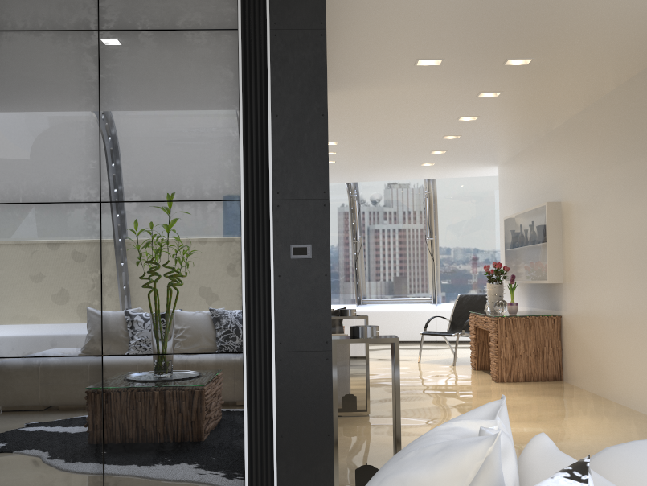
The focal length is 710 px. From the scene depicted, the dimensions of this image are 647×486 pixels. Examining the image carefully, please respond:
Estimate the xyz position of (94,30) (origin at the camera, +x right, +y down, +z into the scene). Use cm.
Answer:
(-117, -108, 371)

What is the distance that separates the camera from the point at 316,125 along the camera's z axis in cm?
369

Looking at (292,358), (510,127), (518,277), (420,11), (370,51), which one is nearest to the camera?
(292,358)

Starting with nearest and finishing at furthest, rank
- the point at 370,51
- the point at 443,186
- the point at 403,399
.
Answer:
the point at 370,51
the point at 403,399
the point at 443,186

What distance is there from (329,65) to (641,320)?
3.39 metres

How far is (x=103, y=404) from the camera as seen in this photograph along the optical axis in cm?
362

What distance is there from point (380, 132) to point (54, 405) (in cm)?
553

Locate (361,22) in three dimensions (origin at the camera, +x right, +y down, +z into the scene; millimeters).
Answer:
(254, -1475, 4820)

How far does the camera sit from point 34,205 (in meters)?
3.66

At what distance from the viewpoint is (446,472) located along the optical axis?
3.12 feet

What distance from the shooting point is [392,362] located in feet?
12.0

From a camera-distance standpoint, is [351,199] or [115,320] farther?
[351,199]

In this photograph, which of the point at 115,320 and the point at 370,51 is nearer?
the point at 115,320

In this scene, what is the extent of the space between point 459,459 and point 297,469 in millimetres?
2798

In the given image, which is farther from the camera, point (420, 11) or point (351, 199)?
point (351, 199)

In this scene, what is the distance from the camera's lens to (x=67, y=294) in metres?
3.64

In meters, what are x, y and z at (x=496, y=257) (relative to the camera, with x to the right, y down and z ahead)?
(3.25, 0.26, 13.29)

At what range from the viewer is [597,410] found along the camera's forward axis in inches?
241

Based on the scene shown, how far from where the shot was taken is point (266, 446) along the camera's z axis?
3.61 m

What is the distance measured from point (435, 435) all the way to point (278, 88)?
9.07ft

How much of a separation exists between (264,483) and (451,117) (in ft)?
16.6

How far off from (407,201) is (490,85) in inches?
277

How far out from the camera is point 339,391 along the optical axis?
3.66 metres
